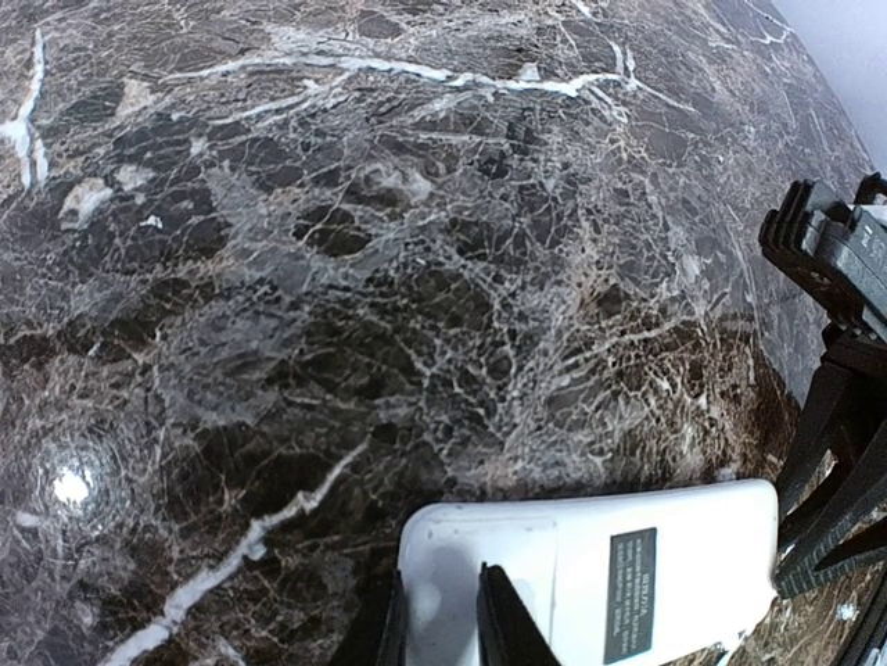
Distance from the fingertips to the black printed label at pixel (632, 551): 5.2 centimetres.
